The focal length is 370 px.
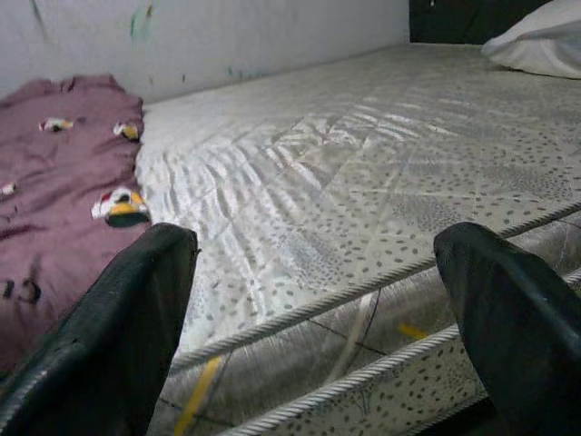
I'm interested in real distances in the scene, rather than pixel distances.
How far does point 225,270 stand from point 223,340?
0.098m

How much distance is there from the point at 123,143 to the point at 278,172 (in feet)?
1.497

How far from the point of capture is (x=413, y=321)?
0.340 m

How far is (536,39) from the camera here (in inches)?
33.61

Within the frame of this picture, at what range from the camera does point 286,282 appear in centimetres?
36.7

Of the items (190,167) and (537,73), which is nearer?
(190,167)

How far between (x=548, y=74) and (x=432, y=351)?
0.826 metres

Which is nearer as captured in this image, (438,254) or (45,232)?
(438,254)

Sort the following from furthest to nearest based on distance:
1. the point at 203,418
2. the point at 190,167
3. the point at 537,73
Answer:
the point at 537,73 → the point at 190,167 → the point at 203,418

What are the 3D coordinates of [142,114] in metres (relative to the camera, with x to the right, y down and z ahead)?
(-0.493, -0.329, 1.219)

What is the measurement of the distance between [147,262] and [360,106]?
86.6 centimetres

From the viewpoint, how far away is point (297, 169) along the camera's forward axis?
1.987ft

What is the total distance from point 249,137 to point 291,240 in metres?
0.432

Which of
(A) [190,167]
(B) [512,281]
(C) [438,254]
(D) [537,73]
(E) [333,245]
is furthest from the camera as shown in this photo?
(D) [537,73]

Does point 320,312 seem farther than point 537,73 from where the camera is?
No

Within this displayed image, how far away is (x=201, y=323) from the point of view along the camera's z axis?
0.337 meters

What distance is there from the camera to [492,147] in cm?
55.6

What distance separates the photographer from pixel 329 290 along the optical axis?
0.348 meters

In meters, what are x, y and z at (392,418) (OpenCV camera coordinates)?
(0.103, 0.206, 0.373)

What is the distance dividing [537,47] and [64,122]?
4.175 ft

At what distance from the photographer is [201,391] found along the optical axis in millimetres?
294

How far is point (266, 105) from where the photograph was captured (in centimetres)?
103.7

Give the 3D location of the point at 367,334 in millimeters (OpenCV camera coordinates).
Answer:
(68, 107, 329)
